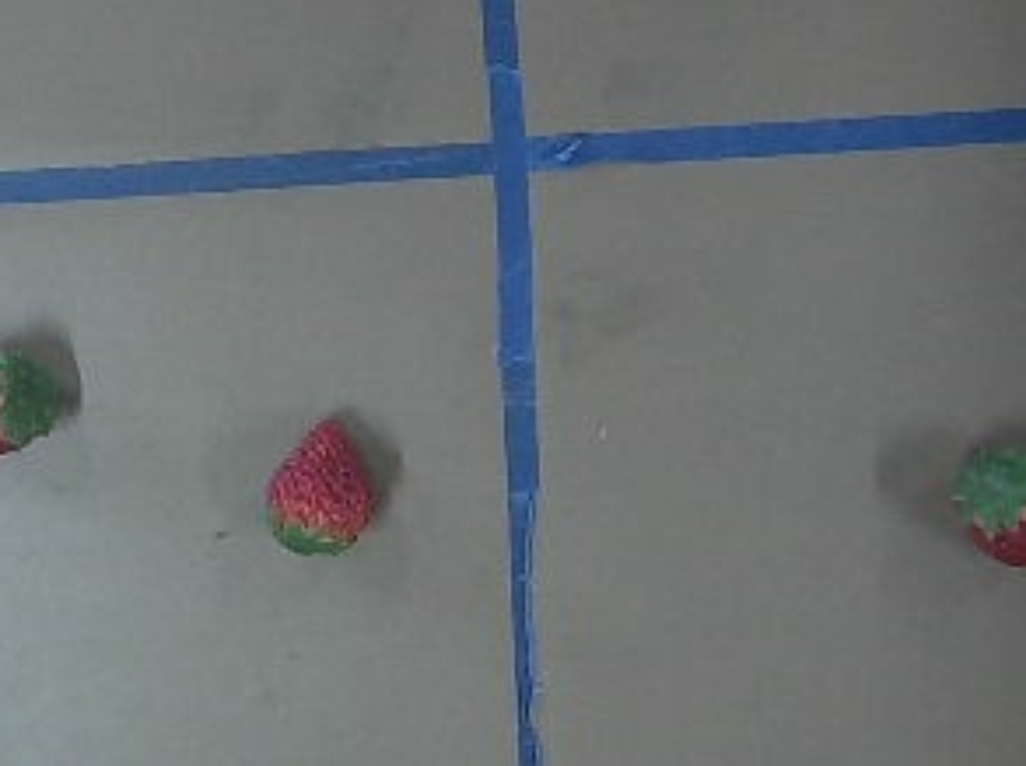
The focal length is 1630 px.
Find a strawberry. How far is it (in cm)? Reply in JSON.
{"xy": [323, 494], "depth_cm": 46.7}
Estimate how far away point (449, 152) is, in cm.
48.4
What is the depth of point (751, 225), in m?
0.487
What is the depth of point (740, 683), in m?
0.501
